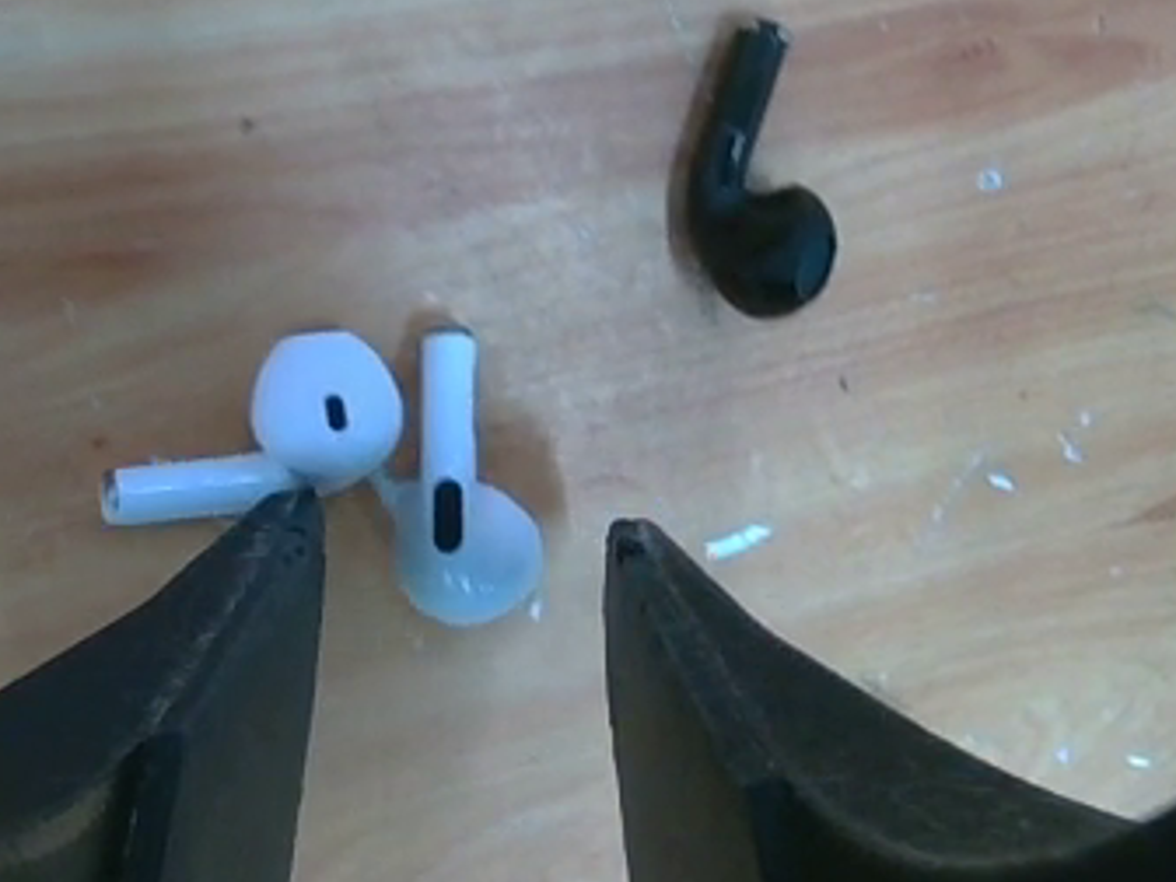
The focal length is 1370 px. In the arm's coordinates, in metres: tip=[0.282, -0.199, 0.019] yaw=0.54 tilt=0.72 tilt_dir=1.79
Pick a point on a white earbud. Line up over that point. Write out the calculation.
White earbud: pixel (474, 558)
Where the gripper would land: (441, 526)
Error right in the image ≈ 0.003 m
Error up in the image ≈ -0.004 m
Image right, in the arm's axes = (cos(yaw), sin(yaw)) = (cos(0.54), sin(0.54)) = (0.858, 0.514)
Image up, in the arm's axes = (-sin(yaw), cos(yaw)) = (-0.514, 0.858)
Move = error right · image right + error up · image up = 0.003 · (0.858, 0.514) + (-0.004) · (-0.514, 0.858) = (0.005, -0.002) m
Goal = tip + move = (0.282, -0.199) + (0.005, -0.002) = (0.287, -0.201) m
Distance to move = √(0.005² + (-0.002)²) = 0.005 m
Lined up before the move (within 0.02 m)? 0.005 < 0.02, so yes
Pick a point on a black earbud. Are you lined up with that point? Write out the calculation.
Black earbud: pixel (761, 243)
Where the gripper would land: (441, 526)
Error right in the image ≈ 0.033 m
Error up in the image ≈ 0.032 m
Image right, in the arm's axes = (cos(yaw), sin(yaw)) = (cos(0.54), sin(0.54)) = (0.858, 0.514)
Image up, in the arm's axes = (-sin(yaw), cos(yaw)) = (-0.514, 0.858)
Move = error right · image right + error up · image up = 0.033 · (0.858, 0.514) + 0.032 · (-0.514, 0.858) = (0.012, 0.044) m
Goal = tip + move = (0.282, -0.199) + (0.012, 0.044) = (0.294, -0.155) m
Distance to move = √(0.012² + 0.044²) = 0.046 m
Lined up (within 0.02 m)? 0.046 ≥ 0.02, so no
